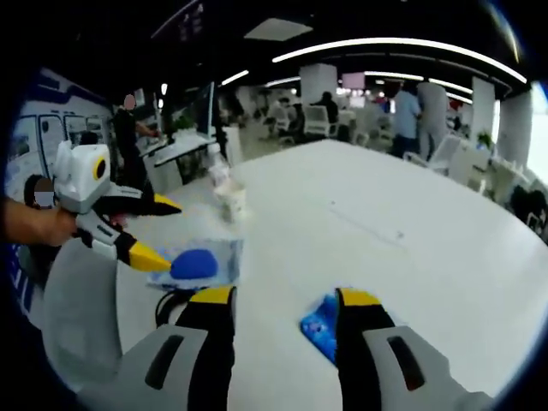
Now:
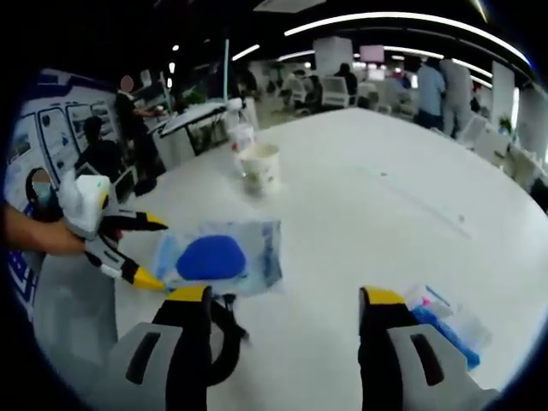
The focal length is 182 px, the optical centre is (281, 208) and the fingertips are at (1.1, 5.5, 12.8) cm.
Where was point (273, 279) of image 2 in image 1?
[234, 279]
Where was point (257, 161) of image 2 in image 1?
[228, 196]
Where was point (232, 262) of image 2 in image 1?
[208, 268]
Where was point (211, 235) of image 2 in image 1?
[194, 249]
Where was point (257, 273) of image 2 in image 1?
[225, 277]
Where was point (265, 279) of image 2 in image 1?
[229, 279]
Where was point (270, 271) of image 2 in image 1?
[234, 277]
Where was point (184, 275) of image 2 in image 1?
[173, 275]
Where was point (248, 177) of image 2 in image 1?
[223, 207]
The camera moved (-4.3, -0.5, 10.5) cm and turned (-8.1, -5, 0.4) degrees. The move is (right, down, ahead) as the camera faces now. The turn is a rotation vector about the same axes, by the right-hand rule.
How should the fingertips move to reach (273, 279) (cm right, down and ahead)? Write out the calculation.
In image 1: (234, 279)
Lens distortion: too large to triangulate
Depth by eye ≈ 19.6 cm
Right of the camera ≈ -0.9 cm
Down from the camera ≈ 8.1 cm
Offset = (right, down, depth) − fingertips = (-0.9, 8.1, 19.6) − (1.1, 5.5, 12.8) = (-2.0, 2.6, 6.8) cm
Between the fingers? no
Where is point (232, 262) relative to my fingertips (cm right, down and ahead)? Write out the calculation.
In image 1: (208, 268)
Lens distortion: too large to triangulate
Depth by eye ≈ 22.7 cm
Right of the camera ≈ -6.5 cm
Down from the camera ≈ 7.2 cm
Offset = (right, down, depth) − fingertips = (-6.5, 7.2, 22.7) − (1.1, 5.5, 12.8) = (-7.6, 1.7, 9.9) cm
Between the fingers? no
